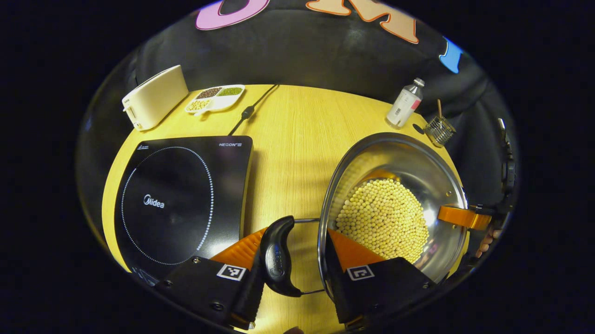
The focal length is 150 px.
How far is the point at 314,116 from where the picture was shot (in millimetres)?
320

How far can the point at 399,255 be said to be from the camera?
0.468 feet

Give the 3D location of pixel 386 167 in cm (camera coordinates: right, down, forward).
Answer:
(13.9, -0.4, 20.6)

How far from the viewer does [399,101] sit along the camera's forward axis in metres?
0.275

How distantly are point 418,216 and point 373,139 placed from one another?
0.183 m

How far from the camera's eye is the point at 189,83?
0.342 metres

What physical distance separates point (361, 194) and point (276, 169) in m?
0.138

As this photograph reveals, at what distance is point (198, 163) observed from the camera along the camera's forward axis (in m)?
0.169

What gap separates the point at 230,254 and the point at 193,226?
0.078m

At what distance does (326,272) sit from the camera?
81mm

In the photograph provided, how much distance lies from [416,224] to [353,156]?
191 millimetres

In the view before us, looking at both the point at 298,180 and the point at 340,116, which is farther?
the point at 340,116

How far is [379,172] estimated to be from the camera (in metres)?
0.211

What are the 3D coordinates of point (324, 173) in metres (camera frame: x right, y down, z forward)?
(0.043, 0.007, 0.237)

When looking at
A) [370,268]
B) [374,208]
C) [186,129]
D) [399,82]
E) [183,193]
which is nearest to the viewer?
[370,268]

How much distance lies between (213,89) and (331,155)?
422 mm

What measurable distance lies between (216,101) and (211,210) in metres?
0.325

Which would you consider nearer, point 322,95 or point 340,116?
point 340,116

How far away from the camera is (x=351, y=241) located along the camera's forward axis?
4.35 inches

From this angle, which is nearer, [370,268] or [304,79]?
[370,268]

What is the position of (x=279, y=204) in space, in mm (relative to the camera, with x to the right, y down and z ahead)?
(-26, 56, 199)

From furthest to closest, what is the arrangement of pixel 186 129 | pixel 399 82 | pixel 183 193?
pixel 399 82
pixel 186 129
pixel 183 193

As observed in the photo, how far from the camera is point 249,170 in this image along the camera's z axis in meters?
0.182
